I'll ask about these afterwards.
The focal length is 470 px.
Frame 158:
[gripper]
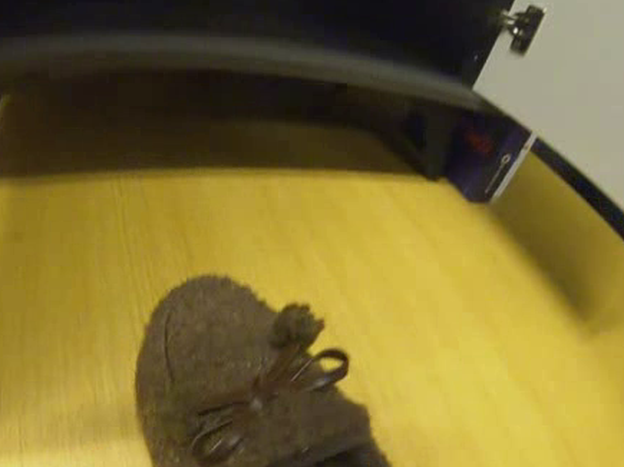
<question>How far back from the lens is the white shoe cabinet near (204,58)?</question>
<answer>0.295 m</answer>
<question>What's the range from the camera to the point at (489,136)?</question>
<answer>0.446 m</answer>
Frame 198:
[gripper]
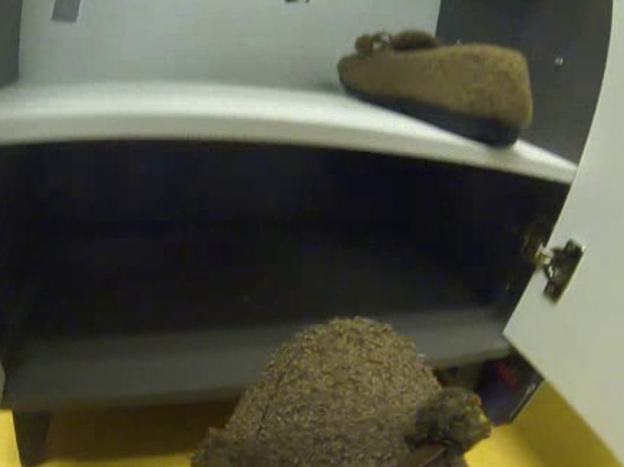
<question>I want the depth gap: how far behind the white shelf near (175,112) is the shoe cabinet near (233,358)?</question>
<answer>0.066 m</answer>
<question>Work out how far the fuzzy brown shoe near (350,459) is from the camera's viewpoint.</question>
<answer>0.121 m</answer>
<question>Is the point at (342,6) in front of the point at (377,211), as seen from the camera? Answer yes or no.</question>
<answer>yes</answer>
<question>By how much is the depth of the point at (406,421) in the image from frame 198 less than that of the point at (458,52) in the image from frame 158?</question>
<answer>0.298 m</answer>
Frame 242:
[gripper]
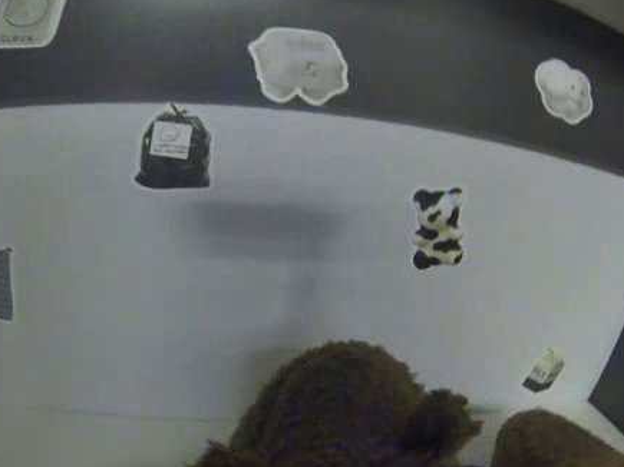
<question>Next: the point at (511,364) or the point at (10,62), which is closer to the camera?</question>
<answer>the point at (10,62)</answer>
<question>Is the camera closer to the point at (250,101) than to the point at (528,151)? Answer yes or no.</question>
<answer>yes</answer>
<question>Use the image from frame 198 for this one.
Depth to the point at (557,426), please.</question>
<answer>0.453 m</answer>
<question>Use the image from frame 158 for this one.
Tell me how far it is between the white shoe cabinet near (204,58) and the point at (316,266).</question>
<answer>0.184 m</answer>
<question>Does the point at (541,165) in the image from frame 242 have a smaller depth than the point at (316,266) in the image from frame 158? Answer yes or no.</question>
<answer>yes</answer>
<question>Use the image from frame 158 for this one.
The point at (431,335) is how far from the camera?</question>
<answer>0.298 m</answer>
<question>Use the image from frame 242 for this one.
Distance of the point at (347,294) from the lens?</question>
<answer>0.246 m</answer>
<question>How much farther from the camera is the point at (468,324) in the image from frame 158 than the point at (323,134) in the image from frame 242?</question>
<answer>0.100 m</answer>
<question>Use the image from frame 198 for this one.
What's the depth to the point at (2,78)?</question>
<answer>0.326 m</answer>
